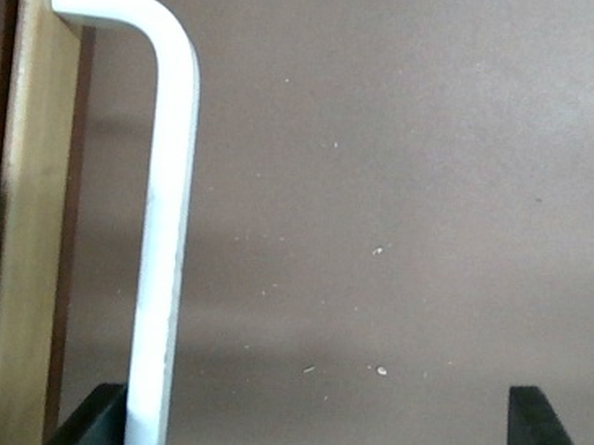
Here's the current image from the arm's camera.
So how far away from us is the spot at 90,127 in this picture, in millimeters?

287 mm, roughly.

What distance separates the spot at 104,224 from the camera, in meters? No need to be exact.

Estimated at 0.29 m.

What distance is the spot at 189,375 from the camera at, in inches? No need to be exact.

12 in from the camera.

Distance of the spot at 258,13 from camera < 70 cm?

Yes.

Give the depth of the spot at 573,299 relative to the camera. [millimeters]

Close to 281 mm.

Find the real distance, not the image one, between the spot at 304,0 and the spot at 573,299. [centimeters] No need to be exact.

It's about 18 cm.

